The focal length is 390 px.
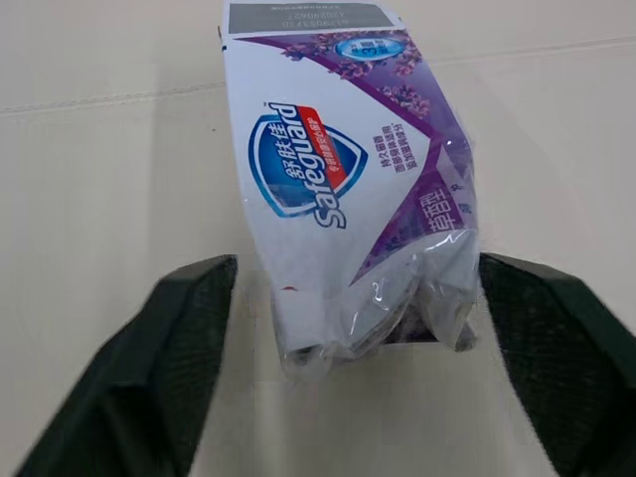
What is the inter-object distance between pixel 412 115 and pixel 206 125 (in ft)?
0.270

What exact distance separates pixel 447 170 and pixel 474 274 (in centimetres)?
2.8

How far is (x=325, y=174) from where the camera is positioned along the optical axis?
0.313 ft

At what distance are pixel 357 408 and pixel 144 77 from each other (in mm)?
162

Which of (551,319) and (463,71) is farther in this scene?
(463,71)

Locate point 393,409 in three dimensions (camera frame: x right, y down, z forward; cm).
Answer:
(1.6, 3.8, 8.5)

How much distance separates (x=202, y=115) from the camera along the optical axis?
152 mm

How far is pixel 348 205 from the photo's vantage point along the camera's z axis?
9.2 centimetres

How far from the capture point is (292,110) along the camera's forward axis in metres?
0.105

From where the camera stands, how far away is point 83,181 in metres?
0.141

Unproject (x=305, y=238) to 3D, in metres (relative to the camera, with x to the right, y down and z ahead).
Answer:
(-0.003, 0.000, 0.088)

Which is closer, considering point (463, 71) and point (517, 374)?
point (517, 374)

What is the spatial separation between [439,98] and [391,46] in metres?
0.027

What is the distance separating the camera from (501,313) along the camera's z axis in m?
0.090

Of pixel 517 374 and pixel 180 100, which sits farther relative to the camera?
pixel 180 100

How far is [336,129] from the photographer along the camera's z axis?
103 millimetres

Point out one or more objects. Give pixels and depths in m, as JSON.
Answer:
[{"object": "soap pack", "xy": [338, 169], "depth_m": 0.096}]

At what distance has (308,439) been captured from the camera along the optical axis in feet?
0.294
